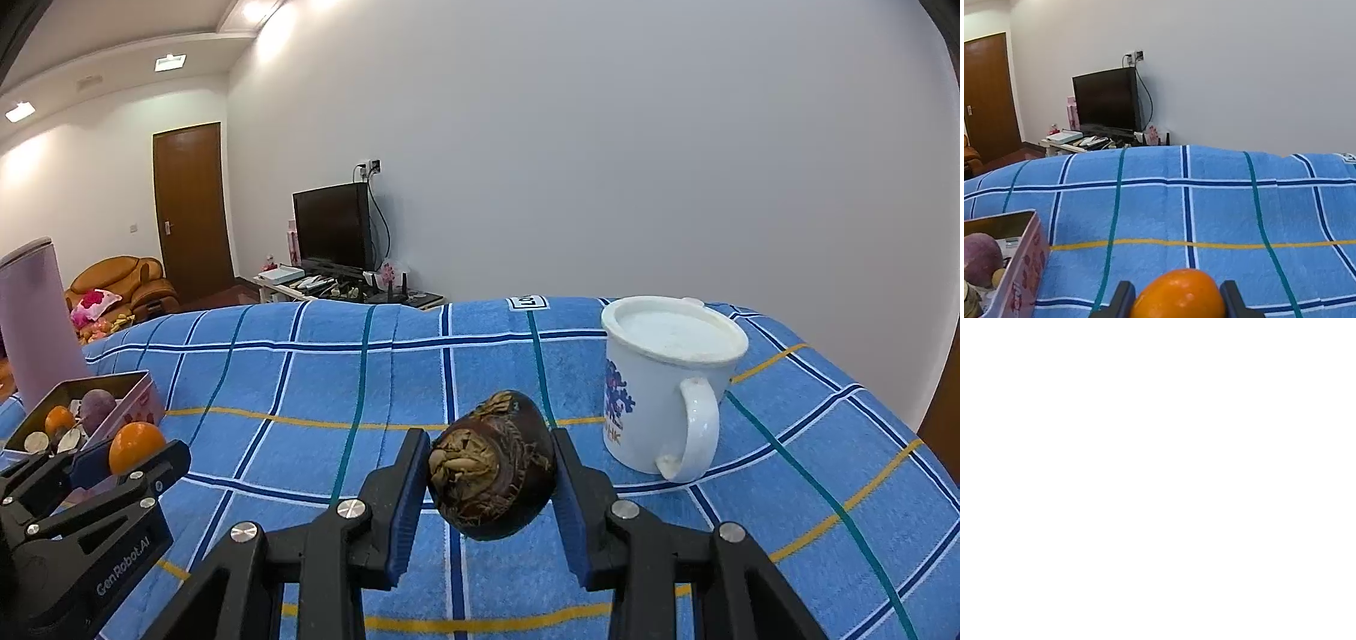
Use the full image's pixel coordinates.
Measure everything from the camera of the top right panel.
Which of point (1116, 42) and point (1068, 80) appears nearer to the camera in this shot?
point (1116, 42)

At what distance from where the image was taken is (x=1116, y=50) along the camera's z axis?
6.284 feet

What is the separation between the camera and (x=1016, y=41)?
3.41 metres

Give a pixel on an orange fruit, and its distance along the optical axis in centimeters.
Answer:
(1176, 311), 8.1 centimeters

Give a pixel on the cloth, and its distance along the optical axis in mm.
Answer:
[1228, 218], 271 mm

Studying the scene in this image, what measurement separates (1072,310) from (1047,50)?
315.9 centimetres

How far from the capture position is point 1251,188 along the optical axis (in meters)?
0.29

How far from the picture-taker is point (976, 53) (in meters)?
3.23

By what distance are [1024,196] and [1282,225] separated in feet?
1.04

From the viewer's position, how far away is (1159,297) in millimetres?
87

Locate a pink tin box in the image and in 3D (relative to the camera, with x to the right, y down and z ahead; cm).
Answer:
[1015,306], at (-11.2, 10.2, 15.5)

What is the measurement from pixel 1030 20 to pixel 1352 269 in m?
3.87

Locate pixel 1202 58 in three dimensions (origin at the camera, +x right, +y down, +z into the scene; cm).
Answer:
(22.8, -58.5, 143.0)

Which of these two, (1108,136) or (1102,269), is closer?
(1102,269)

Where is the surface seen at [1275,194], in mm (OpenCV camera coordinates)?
(130, 37, 279)

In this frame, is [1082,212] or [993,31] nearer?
[1082,212]

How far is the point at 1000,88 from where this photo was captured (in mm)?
3644

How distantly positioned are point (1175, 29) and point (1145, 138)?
28.12 inches

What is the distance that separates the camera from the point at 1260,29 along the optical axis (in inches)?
45.03

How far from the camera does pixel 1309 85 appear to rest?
3.463ft
